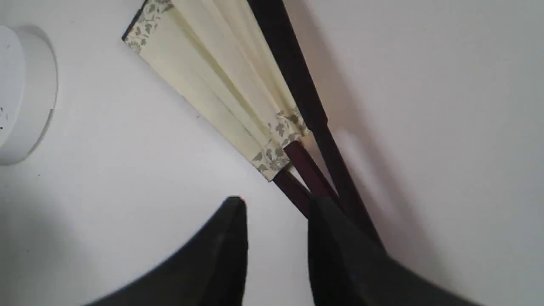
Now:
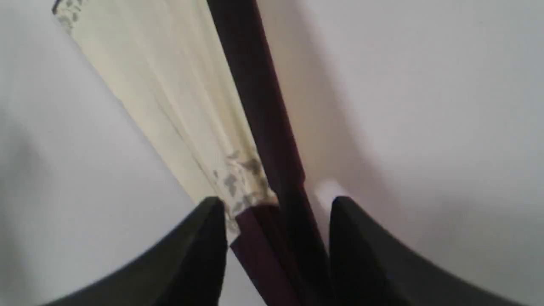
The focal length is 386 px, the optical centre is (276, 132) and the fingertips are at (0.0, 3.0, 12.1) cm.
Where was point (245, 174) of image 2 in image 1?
[289, 122]
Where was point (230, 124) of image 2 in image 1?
[278, 93]
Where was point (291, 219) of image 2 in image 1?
[324, 147]
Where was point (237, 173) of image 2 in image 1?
[284, 122]
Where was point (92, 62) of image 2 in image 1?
[160, 72]
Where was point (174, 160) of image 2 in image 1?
[229, 130]
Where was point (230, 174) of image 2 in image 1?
[279, 123]
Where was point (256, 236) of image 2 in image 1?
[299, 158]
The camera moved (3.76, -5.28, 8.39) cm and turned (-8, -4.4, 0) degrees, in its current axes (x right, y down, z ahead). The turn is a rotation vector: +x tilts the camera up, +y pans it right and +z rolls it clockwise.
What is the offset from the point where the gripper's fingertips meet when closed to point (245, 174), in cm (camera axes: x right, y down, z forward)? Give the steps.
Same point in image 1: (289, 122)
Lens distortion: small
Without the rotation = (289, 122) rotated by (8, 4.4, 0) degrees = (319, 67)
Parallax in y = 67 - 174 = -107 px
Pixels from centre = 67 - 132 = -65 px
Depth = (focal length · move down - pixels from centre · move ahead) / parallax = (386 · (-5.28) - (-65) · 8.39) / (-107) = (-2038.08 - (-545.35)) / (-107) = -1492.73 / (-107) = 14.0 cm
Right of the camera = (x - centre x) · depth / focal length = (245 - 276) · 14.0 / 386 = -1.1 cm
Down from the camera = (y - centre y) · depth / focal length = (174 - 132) · 14.0 / 386 = 1.5 cm
Offset = (right, down, depth) - fingertips = (-1.1, 1.5, 14.0) - (0.0, 3.0, 12.1) = (-1.1, -1.5, 1.9) cm
Between the fingers? no
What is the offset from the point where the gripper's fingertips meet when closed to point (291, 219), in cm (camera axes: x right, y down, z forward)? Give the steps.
Same point in image 1: (324, 147)
Lens distortion: small
Without the rotation = (324, 147) rotated by (8, 4.4, 0) degrees = (355, 93)
Parallax in y = 93 - 219 = -126 px
Pixels from centre = 93 - 132 = -39 px
Depth = (focal length · move down - pixels from centre · move ahead) / parallax = (386 · (-5.28) - (-39) · 8.39) / (-126) = (-2038.08 - (-327.21)) / (-126) = -1710.87 / (-126) = 13.6 cm
Right of the camera = (x - centre x) · depth / focal length = (291 - 276) · 13.6 / 386 = 0.5 cm
Down from the camera = (y - centre y) · depth / focal length = (219 - 132) · 13.6 / 386 = 3.1 cm
Offset = (right, down, depth) - fingertips = (0.5, 3.1, 13.6) - (0.0, 3.0, 12.1) = (0.5, 0.1, 1.5) cm
Between the fingers? maybe
